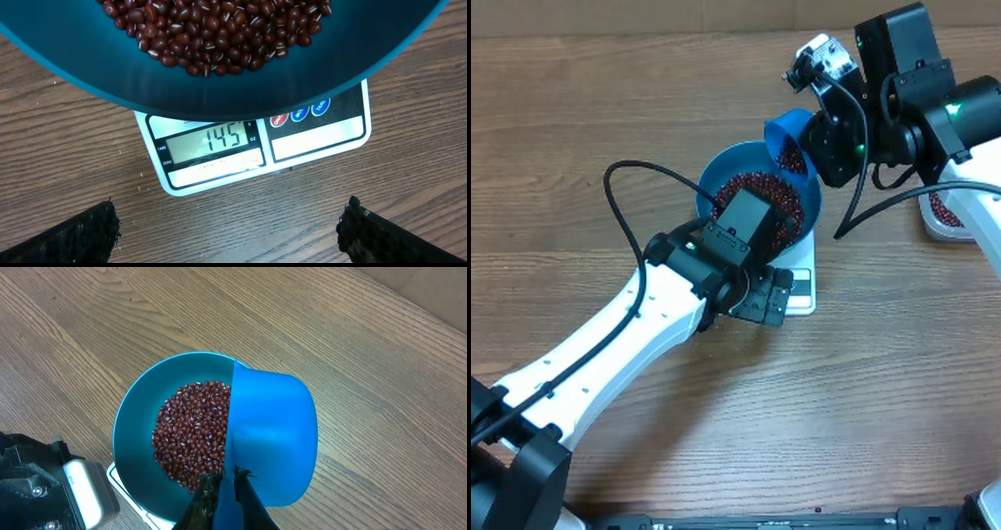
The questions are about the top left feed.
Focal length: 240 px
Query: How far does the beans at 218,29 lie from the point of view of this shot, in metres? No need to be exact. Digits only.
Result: 0.12
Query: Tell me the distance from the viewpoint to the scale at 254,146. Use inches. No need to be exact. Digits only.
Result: 6
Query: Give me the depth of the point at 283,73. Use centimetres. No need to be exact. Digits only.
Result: 12
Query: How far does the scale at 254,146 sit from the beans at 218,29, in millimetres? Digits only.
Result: 78
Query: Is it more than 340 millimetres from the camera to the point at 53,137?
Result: No
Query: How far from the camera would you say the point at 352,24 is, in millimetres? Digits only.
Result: 106
